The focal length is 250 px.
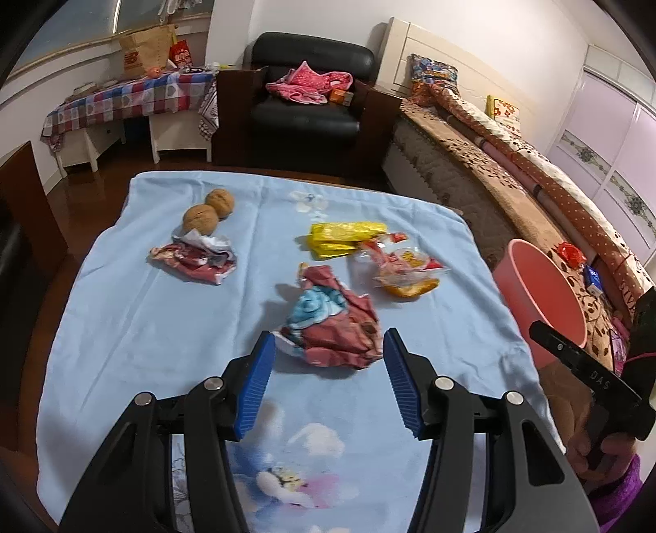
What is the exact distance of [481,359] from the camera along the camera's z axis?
0.223 metres

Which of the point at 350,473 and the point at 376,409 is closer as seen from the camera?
the point at 350,473

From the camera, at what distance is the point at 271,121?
103.2cm

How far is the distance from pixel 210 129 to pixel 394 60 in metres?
1.300

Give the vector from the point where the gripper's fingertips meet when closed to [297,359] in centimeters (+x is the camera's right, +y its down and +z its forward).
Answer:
(-2.4, 3.6, 5.9)

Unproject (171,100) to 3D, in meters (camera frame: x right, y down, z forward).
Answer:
(-0.778, -0.841, 0.851)

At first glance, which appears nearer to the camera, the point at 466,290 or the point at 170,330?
the point at 170,330

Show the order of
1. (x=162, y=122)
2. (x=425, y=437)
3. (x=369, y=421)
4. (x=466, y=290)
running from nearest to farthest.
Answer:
(x=425, y=437) → (x=369, y=421) → (x=466, y=290) → (x=162, y=122)

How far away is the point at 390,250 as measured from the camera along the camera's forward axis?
257 millimetres

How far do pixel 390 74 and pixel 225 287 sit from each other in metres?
1.838

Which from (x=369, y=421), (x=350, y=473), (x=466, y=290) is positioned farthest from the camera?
(x=466, y=290)

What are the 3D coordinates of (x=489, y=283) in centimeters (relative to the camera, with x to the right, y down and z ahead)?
(22.0, 1.7, 29.6)

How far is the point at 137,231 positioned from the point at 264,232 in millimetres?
149

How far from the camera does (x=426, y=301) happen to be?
26.2 centimetres

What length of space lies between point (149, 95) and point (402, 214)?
4.438ft

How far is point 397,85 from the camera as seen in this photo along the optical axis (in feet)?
4.549

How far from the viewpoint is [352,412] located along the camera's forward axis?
170 millimetres

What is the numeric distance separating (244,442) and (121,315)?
0.490ft

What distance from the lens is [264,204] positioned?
29.8 centimetres

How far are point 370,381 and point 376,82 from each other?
1.850 m

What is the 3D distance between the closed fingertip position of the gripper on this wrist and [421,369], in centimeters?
5.9

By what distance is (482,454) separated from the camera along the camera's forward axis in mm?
150

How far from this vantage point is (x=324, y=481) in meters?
0.129

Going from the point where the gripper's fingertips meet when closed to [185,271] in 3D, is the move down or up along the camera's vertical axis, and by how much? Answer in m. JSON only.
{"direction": "up", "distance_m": 0.034}

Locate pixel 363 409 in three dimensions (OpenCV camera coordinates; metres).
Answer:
(0.027, 0.108, 0.174)

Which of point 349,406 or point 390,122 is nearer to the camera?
point 349,406

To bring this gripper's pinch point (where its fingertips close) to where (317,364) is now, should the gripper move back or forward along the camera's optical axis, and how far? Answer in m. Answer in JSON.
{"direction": "forward", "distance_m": 0.044}
